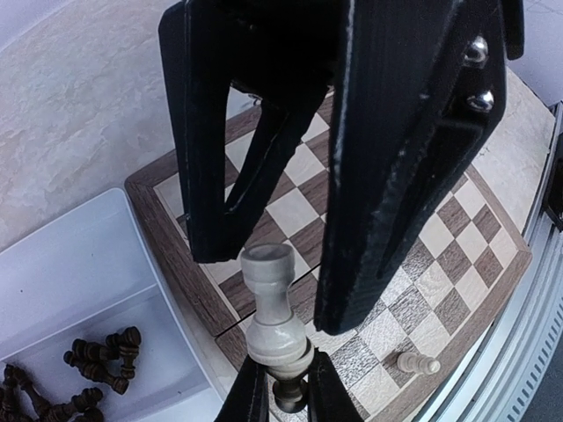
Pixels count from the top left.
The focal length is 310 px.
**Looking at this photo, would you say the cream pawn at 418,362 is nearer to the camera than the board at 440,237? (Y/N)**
Y

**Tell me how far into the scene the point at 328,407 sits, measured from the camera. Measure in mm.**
61 millimetres

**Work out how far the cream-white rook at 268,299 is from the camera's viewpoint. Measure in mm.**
78 millimetres

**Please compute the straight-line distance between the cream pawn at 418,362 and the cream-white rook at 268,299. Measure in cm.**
16.5 centimetres

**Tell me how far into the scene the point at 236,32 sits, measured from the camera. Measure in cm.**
7.9 centimetres

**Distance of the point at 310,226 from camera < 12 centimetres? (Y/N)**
N

